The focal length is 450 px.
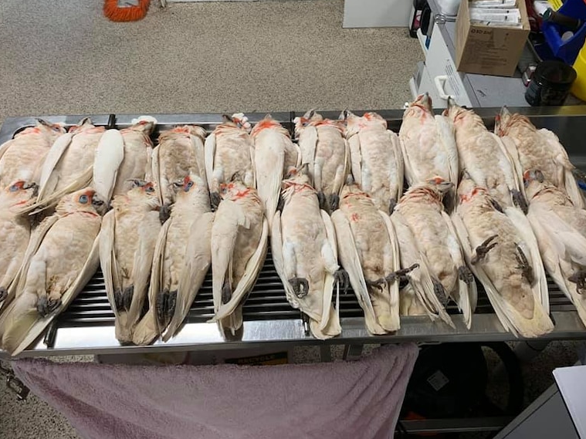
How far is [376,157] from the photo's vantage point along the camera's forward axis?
1264 mm

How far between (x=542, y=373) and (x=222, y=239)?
1.50m

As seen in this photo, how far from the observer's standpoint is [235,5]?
352 centimetres

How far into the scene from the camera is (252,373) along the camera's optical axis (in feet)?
3.53

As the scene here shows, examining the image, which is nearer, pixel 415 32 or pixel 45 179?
pixel 45 179

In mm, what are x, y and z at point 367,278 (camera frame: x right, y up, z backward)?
(174, -138, -1049)

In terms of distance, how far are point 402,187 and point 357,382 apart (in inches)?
21.1

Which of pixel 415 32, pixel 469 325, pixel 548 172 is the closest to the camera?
pixel 469 325

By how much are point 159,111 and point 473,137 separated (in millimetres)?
2021

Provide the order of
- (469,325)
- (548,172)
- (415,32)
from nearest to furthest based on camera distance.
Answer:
(469,325)
(548,172)
(415,32)

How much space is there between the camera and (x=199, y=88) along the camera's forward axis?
2.90 metres

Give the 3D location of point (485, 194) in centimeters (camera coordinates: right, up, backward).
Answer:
(50, 7, -118)

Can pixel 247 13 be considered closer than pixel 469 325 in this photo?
No

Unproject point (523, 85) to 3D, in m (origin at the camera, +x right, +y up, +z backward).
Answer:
(0.91, 0.53, -1.80)

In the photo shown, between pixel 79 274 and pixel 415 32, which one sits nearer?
pixel 79 274

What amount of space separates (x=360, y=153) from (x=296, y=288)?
1.55ft

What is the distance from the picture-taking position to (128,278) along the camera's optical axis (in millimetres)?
1041

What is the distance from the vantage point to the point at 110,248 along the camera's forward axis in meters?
1.06

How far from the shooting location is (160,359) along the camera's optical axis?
50.9 inches

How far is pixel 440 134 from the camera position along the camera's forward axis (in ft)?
4.24

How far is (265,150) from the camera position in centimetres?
126

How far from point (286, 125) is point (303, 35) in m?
2.10

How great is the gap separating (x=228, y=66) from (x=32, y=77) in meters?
1.27
